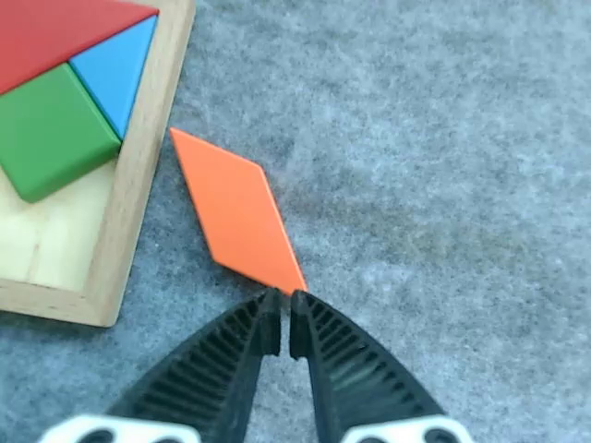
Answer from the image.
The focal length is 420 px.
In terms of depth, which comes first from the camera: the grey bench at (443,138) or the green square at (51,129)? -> the green square
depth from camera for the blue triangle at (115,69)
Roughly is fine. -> approximately 6 inches
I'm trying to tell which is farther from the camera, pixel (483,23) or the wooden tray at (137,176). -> pixel (483,23)
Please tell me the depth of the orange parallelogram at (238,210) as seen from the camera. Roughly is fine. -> approximately 5 inches
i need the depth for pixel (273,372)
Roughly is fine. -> approximately 5 inches
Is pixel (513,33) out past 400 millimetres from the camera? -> no
